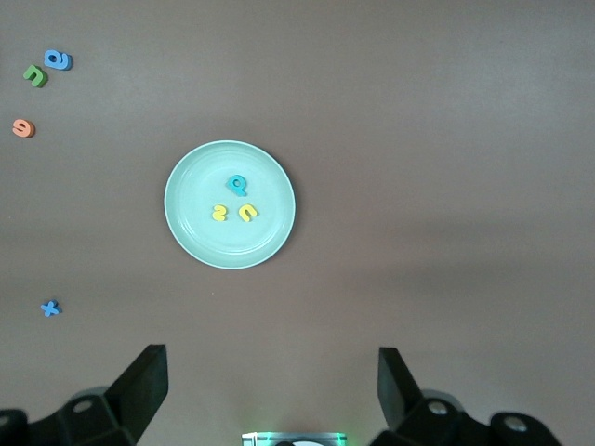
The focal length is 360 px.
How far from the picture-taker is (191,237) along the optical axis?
57.2 centimetres

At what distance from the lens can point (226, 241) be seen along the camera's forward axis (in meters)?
0.58

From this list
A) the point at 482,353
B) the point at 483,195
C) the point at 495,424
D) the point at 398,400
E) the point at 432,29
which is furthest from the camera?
the point at 482,353

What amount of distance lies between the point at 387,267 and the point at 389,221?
0.255 ft

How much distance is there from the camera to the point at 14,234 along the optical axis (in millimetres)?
584

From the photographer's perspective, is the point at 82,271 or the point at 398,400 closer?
the point at 398,400

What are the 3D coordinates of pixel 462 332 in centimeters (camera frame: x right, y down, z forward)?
(28.4, 18.8, 62.5)

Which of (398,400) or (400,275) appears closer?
(398,400)

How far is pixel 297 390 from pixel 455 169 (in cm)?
47.1

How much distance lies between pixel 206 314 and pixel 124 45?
17.26 inches

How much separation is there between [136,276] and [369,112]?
462 mm

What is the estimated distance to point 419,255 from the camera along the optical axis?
592 millimetres

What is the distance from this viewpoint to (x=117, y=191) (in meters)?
0.57

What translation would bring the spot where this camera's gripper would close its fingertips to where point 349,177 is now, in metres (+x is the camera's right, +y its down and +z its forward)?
(0.088, -0.134, 0.399)

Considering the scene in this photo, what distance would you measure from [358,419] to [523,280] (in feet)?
1.27

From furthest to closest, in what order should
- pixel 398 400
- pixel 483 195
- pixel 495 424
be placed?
1. pixel 483 195
2. pixel 398 400
3. pixel 495 424

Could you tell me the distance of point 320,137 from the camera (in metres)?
0.55

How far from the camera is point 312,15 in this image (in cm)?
50.8

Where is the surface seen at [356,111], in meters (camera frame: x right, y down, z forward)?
(0.085, -0.169, 0.539)

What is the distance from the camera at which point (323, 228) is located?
1.907ft

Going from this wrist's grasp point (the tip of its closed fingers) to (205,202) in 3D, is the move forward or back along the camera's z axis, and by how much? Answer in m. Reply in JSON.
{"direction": "forward", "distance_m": 0.400}

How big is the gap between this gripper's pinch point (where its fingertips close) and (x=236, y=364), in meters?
0.53

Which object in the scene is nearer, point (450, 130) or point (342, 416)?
point (450, 130)

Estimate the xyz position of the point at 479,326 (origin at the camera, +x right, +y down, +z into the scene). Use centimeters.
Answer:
(31.3, 17.8, 62.3)

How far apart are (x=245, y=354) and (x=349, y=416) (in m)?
0.23

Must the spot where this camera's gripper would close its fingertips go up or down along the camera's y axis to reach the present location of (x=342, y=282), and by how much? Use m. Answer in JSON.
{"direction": "down", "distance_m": 0.038}

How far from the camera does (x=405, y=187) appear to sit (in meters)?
0.57
